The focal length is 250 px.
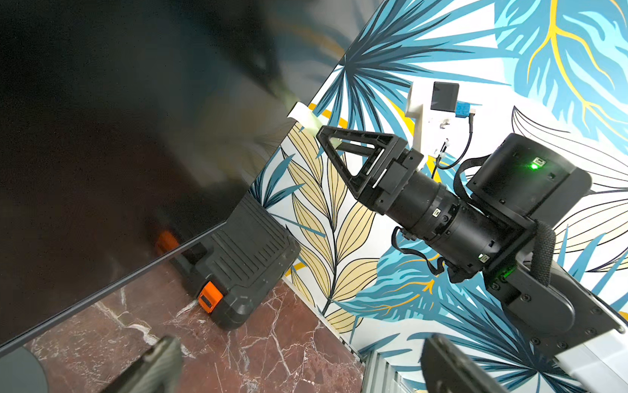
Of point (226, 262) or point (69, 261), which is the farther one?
point (226, 262)

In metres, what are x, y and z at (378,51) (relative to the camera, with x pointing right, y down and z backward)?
(0.126, -0.268, -0.512)

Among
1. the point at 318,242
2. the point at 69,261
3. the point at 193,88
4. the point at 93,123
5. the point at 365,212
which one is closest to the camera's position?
the point at 93,123

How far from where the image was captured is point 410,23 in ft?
1.584

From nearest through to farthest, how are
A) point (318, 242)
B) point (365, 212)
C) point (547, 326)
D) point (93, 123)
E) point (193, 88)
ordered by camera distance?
point (93, 123) < point (193, 88) < point (547, 326) < point (365, 212) < point (318, 242)

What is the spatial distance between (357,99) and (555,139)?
1.127 feet

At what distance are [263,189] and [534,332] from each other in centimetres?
58.5

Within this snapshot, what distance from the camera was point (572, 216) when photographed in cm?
46.2

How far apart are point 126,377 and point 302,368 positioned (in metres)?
0.531

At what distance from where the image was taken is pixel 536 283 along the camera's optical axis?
217 mm

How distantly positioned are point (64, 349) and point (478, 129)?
2.374 ft

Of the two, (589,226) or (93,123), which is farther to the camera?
(589,226)

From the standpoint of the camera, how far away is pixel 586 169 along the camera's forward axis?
0.438 metres

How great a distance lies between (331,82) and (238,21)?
0.457 m

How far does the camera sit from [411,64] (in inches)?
19.56

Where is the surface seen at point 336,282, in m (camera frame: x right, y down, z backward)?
(0.059, 0.213, -0.673)

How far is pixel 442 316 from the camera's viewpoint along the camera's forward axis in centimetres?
58.9

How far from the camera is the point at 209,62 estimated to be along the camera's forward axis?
5.43 inches

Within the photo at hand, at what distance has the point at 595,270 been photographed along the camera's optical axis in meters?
0.470

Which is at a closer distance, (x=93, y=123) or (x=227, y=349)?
(x=93, y=123)

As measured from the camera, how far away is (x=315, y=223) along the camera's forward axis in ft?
2.147

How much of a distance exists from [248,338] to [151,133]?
17.90 inches

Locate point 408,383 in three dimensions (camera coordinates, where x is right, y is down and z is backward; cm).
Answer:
(24.3, 45.5, -66.4)
